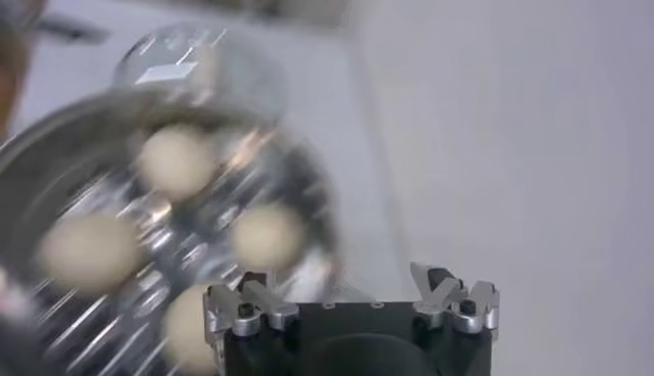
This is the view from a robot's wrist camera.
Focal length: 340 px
Which is closer to the camera if you compare the steamer and the baozi?
The steamer
need width of the baozi
In metres, please. Roughly is fine.
Approx. 0.08 metres
